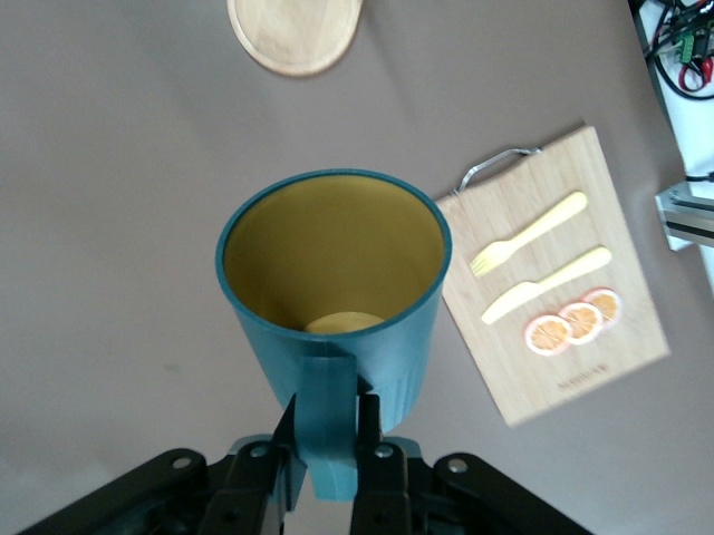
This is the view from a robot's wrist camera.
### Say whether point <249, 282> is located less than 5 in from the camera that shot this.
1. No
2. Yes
1

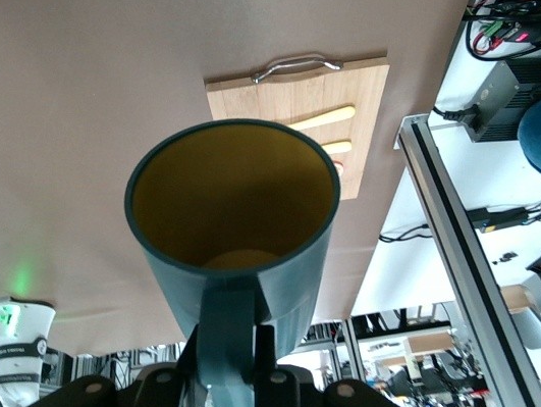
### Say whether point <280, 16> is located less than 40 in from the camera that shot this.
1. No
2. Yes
2

